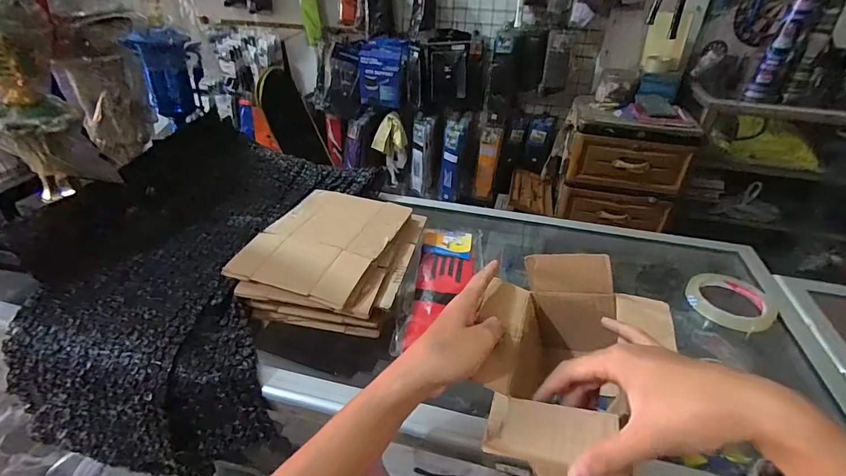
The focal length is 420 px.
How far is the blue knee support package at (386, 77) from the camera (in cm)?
181.5
